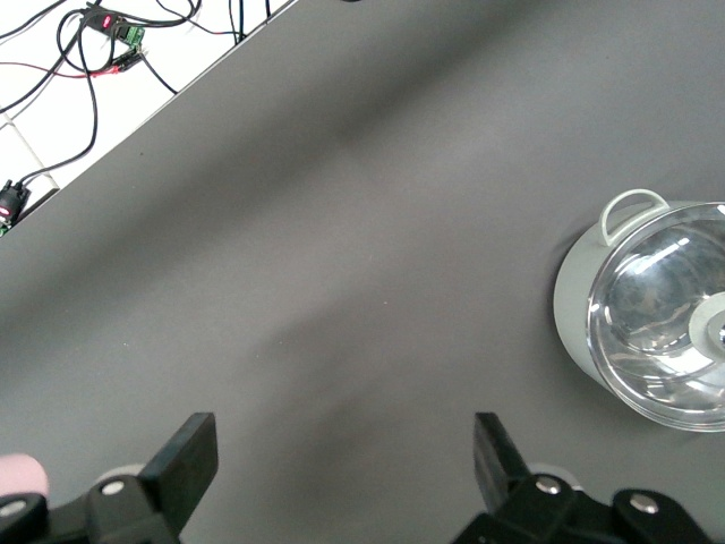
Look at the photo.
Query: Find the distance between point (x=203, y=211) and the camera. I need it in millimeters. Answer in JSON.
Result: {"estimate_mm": 631}
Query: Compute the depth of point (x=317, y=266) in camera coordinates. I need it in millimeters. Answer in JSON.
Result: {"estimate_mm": 621}
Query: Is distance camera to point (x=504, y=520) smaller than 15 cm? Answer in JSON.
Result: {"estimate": true}
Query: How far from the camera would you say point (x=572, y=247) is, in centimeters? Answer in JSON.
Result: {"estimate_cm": 54.7}
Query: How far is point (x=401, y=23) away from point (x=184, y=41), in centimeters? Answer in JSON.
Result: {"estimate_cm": 30.6}
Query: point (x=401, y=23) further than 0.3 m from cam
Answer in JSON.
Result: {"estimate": true}
